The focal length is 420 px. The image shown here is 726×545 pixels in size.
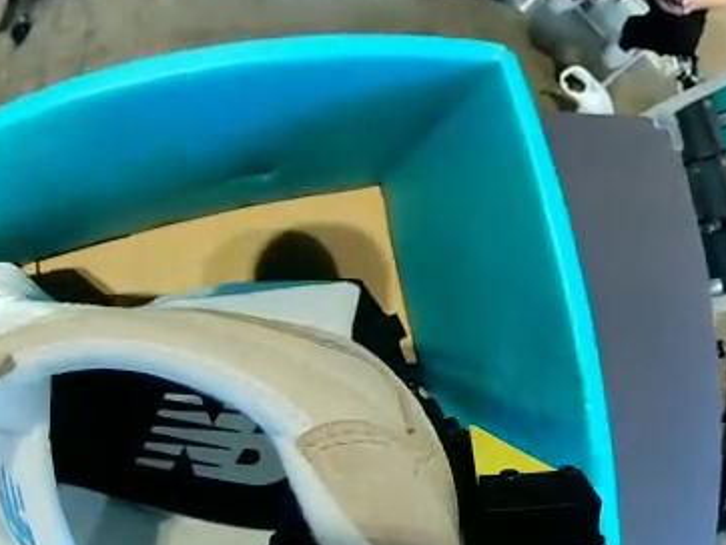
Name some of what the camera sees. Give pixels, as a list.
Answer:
- shoe (171,381)

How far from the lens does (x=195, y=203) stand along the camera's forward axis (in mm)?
191

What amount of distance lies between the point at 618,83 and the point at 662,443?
1597mm

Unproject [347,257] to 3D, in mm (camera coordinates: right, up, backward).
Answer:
(-8, 8, -232)

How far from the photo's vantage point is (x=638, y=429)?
10.98 inches

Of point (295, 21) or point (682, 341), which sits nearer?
point (682, 341)

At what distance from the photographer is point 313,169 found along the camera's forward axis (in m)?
0.188

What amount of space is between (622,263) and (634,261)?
0.016 metres

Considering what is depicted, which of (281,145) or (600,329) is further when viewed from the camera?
(600,329)

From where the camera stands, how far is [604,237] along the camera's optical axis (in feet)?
0.950

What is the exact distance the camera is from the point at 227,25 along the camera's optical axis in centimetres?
100.8

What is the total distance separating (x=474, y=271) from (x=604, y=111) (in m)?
1.267

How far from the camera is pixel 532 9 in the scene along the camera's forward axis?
123.2cm

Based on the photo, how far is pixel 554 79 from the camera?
123.4 cm

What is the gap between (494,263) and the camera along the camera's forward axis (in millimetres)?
139

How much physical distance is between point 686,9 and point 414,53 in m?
1.109

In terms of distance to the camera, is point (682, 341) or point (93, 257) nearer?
point (93, 257)

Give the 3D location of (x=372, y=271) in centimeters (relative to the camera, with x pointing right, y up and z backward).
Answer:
(0.5, 0.1, -23.4)
